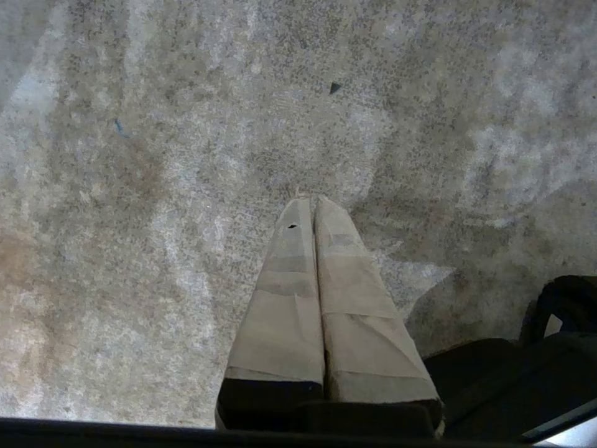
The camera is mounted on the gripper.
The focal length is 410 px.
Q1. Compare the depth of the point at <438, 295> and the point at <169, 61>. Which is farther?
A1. the point at <438, 295>

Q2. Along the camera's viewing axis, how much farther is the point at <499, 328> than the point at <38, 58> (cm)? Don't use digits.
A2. nine centimetres

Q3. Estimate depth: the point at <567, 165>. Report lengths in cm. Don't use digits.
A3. forty-eight centimetres

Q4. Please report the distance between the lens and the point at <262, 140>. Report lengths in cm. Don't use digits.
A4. forty-seven centimetres

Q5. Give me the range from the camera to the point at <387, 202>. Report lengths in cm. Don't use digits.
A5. forty-nine centimetres

